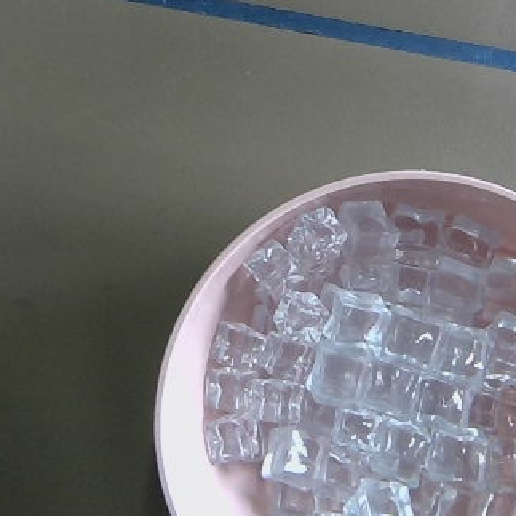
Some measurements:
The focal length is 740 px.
Q: Let's figure out how wide the ice at pixel 230,436 is.
A: The real-world width of the ice at pixel 230,436 is close to 0.9 in.
